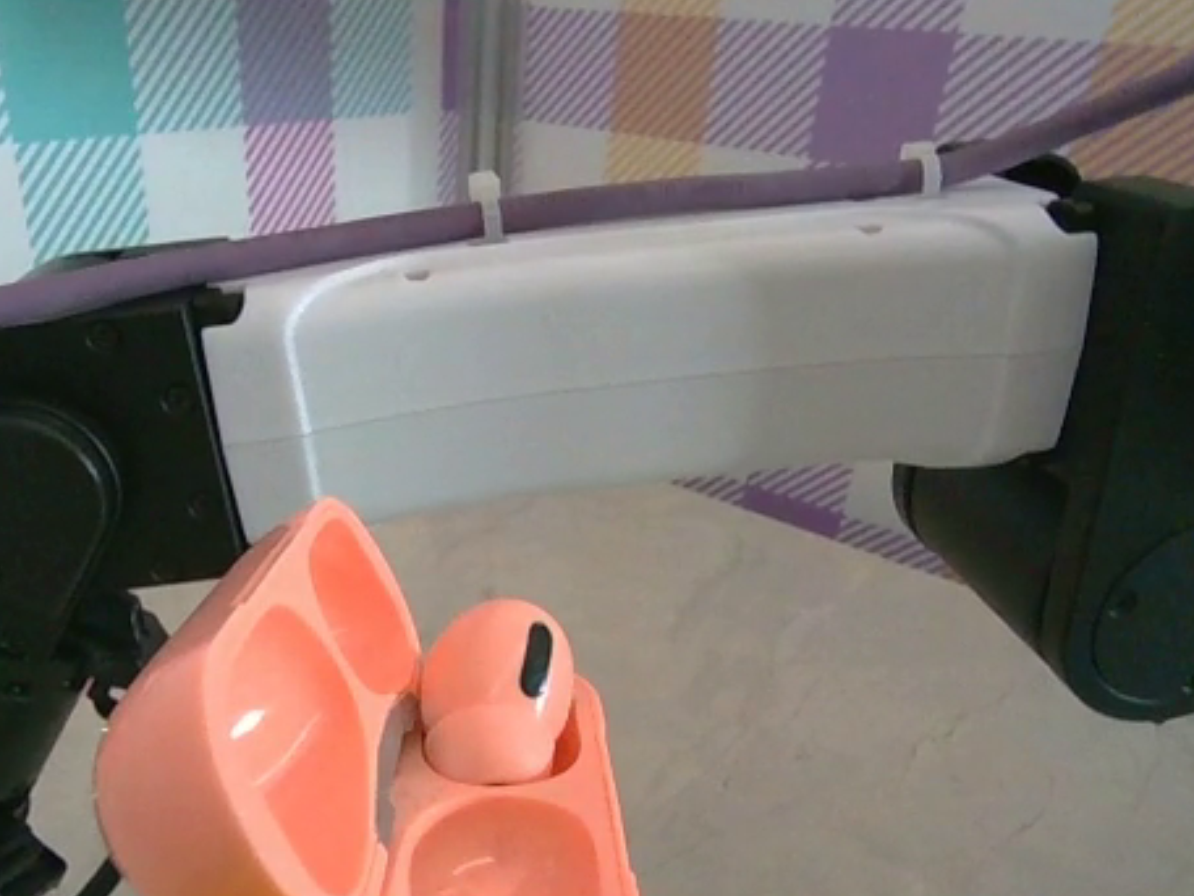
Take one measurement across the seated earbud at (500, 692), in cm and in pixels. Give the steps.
Real span ≈ 1.5 cm
Opposite edges: (420, 692), (572, 692)
Span in pixels = 572 - 420 = 152 px
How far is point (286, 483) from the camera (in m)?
0.205
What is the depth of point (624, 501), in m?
0.815
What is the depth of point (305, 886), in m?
0.061
